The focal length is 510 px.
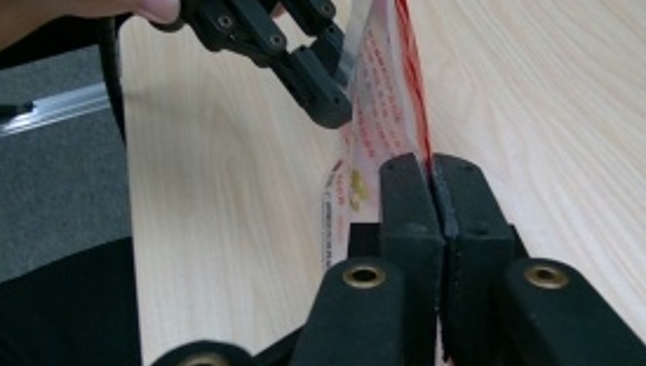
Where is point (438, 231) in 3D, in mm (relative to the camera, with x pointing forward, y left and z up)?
(81, -19, -8)

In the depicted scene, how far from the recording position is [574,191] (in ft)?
1.01

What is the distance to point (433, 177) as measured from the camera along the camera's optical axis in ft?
0.35

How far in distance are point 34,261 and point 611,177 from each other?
1.13 m

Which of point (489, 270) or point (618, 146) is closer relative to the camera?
point (489, 270)

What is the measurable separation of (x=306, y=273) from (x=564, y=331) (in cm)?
25.4

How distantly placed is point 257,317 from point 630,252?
0.715 ft

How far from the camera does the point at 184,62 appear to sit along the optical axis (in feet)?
1.44

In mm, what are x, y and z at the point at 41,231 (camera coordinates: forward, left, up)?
(1162, 593, -101)

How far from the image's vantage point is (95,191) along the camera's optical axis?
1201 mm

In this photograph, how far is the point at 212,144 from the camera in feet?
1.24

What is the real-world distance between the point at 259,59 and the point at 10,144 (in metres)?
1.31

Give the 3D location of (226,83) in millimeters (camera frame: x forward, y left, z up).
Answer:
(415, 75, 80)

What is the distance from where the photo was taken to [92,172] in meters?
1.23

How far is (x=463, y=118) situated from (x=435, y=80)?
1.72 inches

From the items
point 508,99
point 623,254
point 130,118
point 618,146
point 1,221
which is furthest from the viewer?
point 1,221

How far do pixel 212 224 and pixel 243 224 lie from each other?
0.02 meters

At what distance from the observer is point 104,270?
1.463ft

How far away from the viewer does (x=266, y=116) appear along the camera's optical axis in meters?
0.39

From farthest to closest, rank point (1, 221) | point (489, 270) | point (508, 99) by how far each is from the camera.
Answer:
point (1, 221) > point (508, 99) > point (489, 270)

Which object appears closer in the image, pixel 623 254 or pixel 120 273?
pixel 623 254

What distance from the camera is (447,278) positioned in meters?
0.08

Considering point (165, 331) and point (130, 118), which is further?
point (130, 118)
